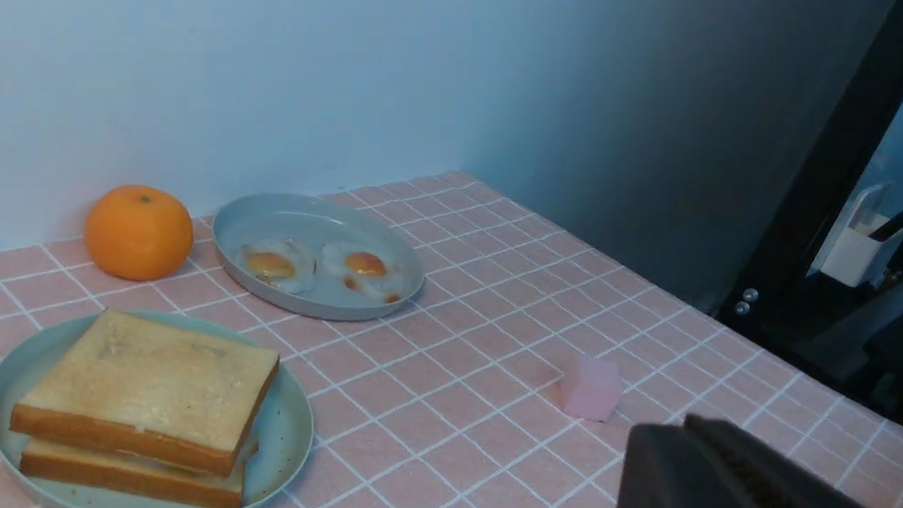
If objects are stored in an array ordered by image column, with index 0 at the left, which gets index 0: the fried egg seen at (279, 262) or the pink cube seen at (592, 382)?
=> the fried egg
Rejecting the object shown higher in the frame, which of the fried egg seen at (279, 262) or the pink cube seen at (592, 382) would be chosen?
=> the pink cube
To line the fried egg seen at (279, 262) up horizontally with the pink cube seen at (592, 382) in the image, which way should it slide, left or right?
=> right
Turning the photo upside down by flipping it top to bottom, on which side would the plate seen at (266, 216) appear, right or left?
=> left
